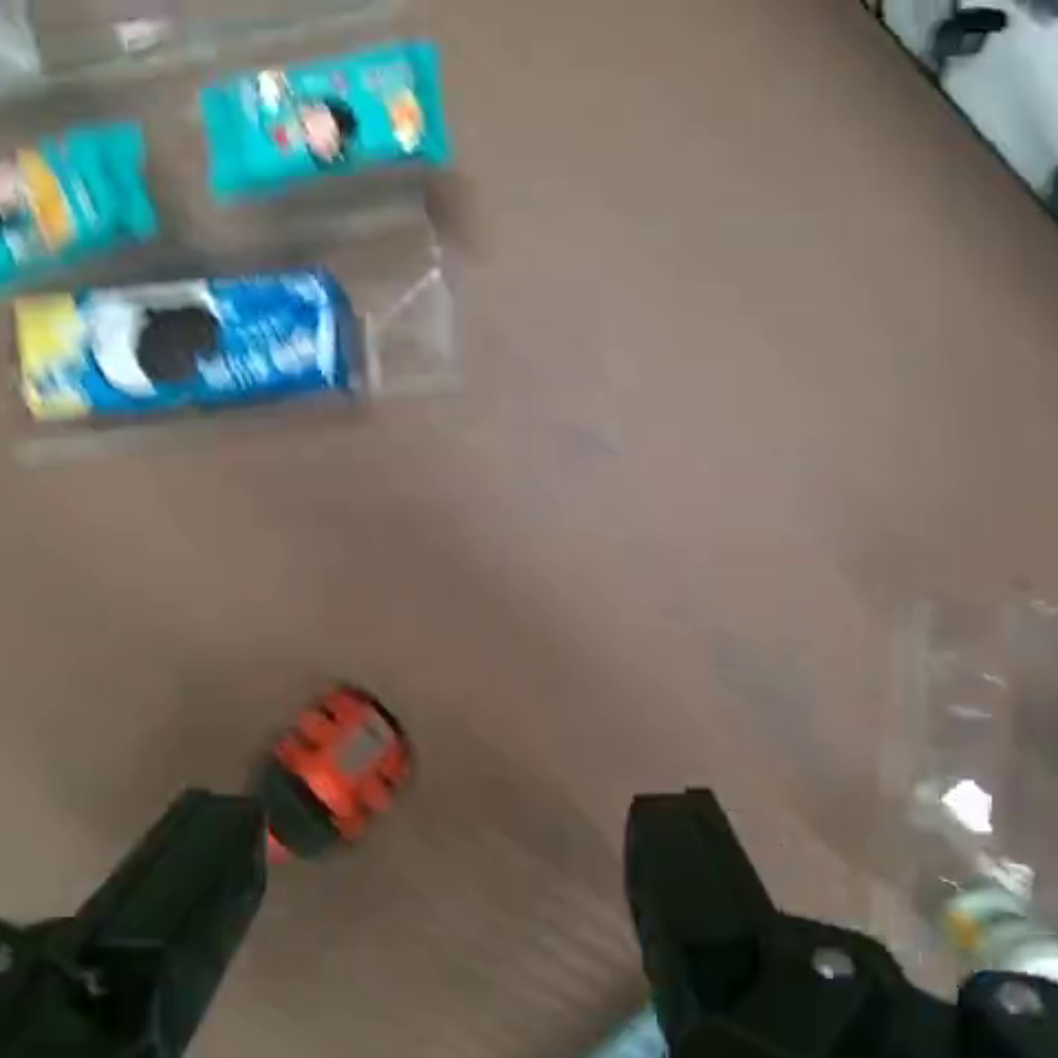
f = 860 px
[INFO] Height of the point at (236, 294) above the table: 3 inches
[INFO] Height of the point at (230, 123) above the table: 5 inches
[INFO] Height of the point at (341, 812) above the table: 3 inches
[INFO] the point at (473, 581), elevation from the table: 0 inches
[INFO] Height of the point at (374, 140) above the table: 5 inches
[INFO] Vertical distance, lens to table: 22 inches
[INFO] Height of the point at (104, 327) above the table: 3 inches
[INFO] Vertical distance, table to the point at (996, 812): 0 inches
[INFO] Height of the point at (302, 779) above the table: 3 inches
